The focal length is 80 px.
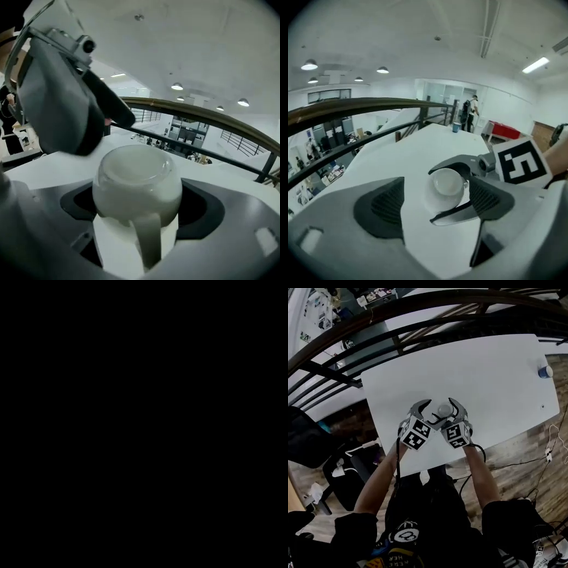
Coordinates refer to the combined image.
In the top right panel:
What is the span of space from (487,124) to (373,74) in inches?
299.43

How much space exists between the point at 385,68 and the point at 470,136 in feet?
15.72

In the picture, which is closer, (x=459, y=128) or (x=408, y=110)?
(x=459, y=128)

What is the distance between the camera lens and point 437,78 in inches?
133.81

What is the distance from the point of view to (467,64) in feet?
8.58

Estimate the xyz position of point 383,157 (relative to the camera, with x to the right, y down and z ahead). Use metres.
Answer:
(-0.215, 0.086, 0.381)

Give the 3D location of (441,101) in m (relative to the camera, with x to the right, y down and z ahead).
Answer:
(0.829, -2.409, 4.774)

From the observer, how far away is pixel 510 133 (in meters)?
2.39

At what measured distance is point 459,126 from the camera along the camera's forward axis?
0.78 m

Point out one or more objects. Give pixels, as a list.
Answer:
- cup [447,182]

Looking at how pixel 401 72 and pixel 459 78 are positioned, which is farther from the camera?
pixel 401 72

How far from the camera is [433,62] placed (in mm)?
3070

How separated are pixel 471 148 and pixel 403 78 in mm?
5479

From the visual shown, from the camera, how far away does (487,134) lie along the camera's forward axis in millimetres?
3217

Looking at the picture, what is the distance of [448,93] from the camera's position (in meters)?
4.48

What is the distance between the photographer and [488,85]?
104.82 inches

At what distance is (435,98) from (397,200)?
545.8 centimetres
